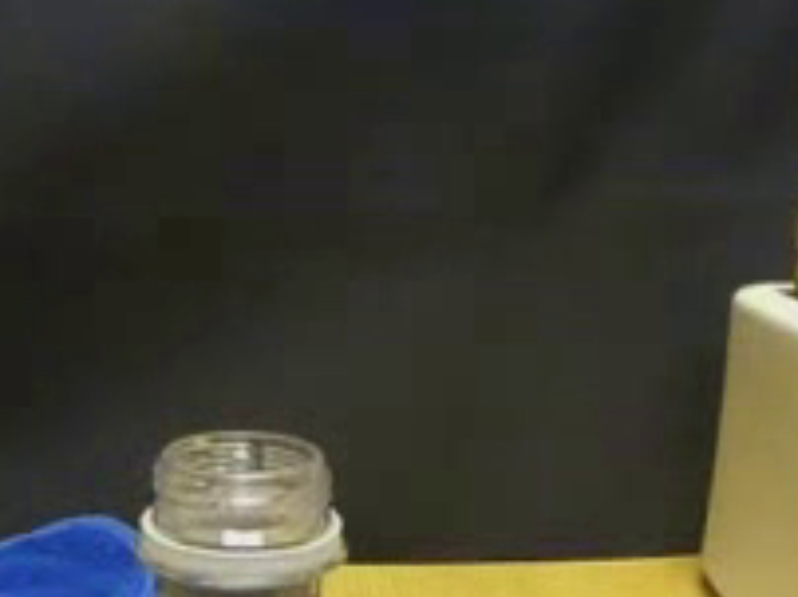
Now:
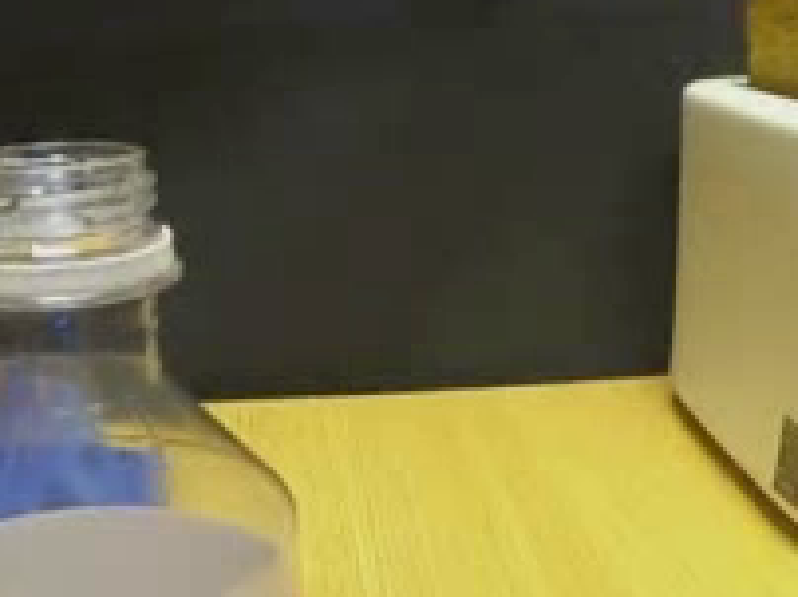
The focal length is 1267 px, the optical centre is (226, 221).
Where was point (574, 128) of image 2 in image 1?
[625, 321]
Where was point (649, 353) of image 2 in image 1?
[683, 535]
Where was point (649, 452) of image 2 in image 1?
out of view
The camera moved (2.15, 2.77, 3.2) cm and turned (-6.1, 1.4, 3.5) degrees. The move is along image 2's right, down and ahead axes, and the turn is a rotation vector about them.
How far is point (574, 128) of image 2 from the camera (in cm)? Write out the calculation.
In image 1: (625, 321)
Lens distortion: too large to triangulate
Depth by eye ≈ 60.9 cm
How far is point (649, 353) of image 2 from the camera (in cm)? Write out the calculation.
In image 1: (683, 535)
Lens distortion: too large to triangulate
Depth by eye ≈ 63.2 cm
